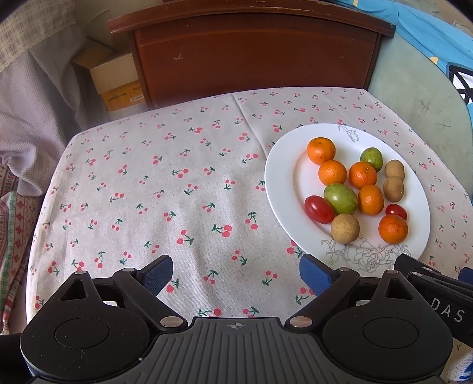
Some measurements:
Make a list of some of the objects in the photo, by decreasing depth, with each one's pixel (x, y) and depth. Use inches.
- cardboard box: [114, 78]; 14.6 in
- brown wooden headboard: [184, 50]; 10.8 in
- white oval plate: [290, 177]; 8.7 in
- orange fruit: [319, 150]; 8.6 in
- green fruit: [372, 155]; 8.4 in
- brown potato: [395, 168]; 8.1 in
- orange fruit: [331, 171]; 8.0 in
- orange fruit: [361, 174]; 7.9 in
- brown potato: [393, 187]; 7.7 in
- red tomato: [317, 208]; 7.4 in
- red tomato: [392, 208]; 7.3 in
- green fruit: [343, 199]; 7.2 in
- orange fruit: [371, 200]; 7.2 in
- brown potato: [345, 228]; 6.6 in
- orange fruit: [393, 229]; 6.4 in

